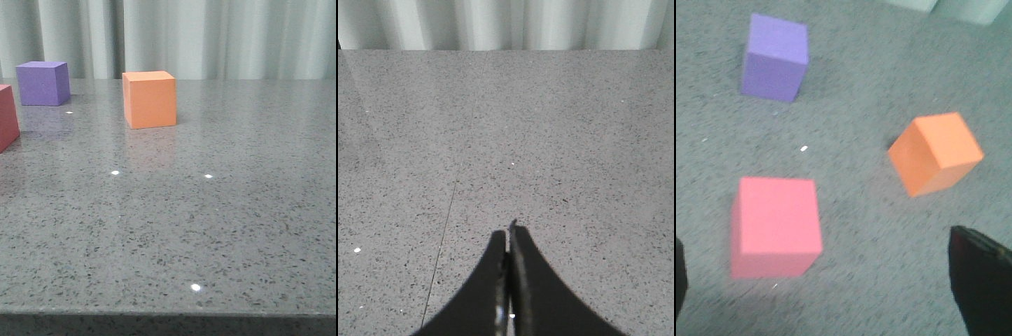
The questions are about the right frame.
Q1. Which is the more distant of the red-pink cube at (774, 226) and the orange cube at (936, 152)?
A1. The orange cube.

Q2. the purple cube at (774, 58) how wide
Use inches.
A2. 2.4 in.

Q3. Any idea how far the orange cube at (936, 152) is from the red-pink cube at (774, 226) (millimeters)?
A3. 183 mm.

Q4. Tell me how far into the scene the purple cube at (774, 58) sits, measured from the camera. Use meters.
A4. 0.375 m.

